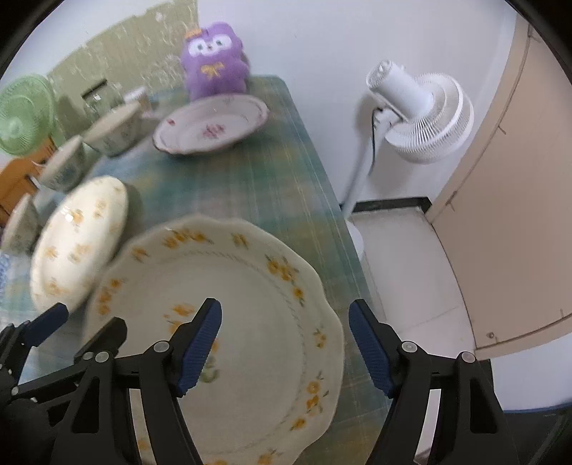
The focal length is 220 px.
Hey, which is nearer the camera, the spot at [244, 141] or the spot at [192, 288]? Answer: spot at [192, 288]
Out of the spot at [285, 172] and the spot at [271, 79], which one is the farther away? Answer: spot at [271, 79]
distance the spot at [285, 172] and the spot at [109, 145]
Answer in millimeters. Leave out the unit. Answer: 303
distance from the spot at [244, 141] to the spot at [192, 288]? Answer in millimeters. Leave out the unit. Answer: 215
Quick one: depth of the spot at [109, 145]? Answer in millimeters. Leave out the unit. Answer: 252
